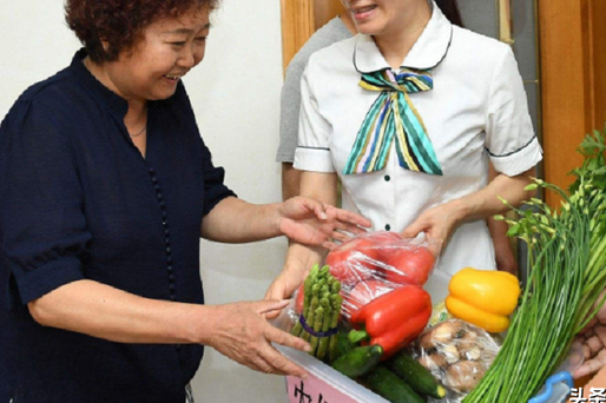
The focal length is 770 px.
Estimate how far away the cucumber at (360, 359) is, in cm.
103.6
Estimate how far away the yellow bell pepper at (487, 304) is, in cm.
111.5
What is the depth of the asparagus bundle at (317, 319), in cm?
109.2
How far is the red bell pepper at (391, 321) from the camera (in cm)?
107.5
